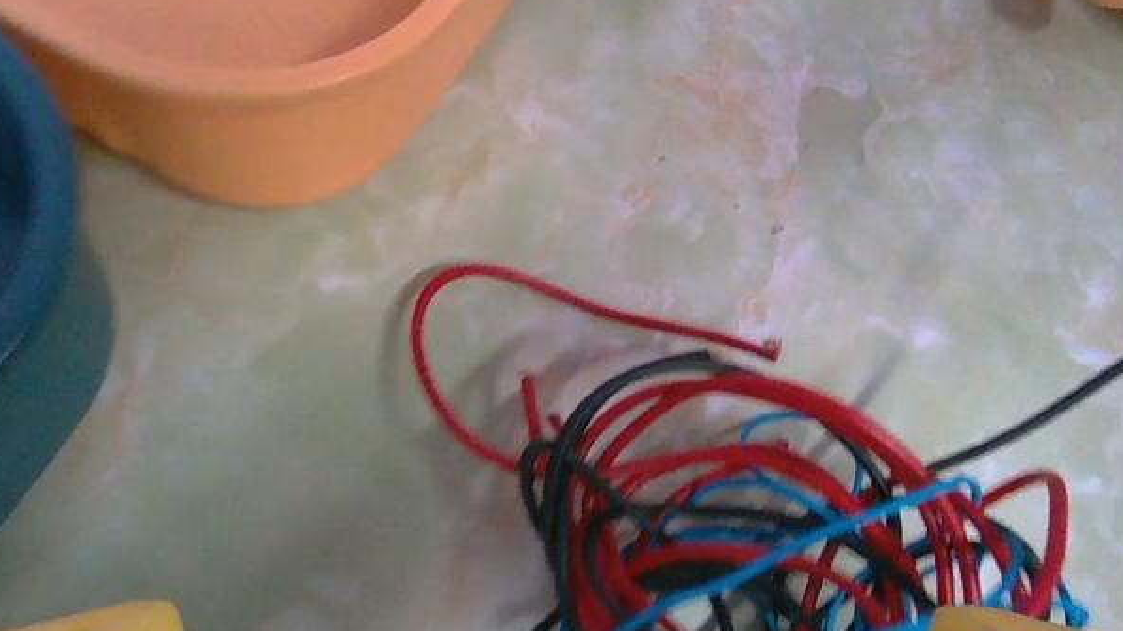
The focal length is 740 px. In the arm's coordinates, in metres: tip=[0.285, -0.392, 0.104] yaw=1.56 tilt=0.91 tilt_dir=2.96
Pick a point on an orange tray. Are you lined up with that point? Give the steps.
Orange tray: pixel (257, 55)
Spot straight below the gripper: (473, 625)
Offset right in the image ≈ -0.071 m
Offset up in the image ≈ 0.150 m
Image right, in the arm's axes = (cos(yaw), sin(yaw)) = (cos(1.56), sin(1.56)) = (0.011, 1.000)
Image up, in the arm's axes = (-sin(yaw), cos(yaw)) = (-1.000, 0.011)
Move = offset right × image right + offset up × image up = -0.071 × (0.011, 1.000) + 0.150 × (-1.000, 0.011) = (-0.151, -0.069) m
New position = tip + move = (0.285, -0.392) + (-0.151, -0.069) = (0.134, -0.461) m
Length of the move = √((-0.151)² + (-0.069)²) = 0.166 m
Lined up (within 0.02 m)? 0.166 ≥ 0.02, so no
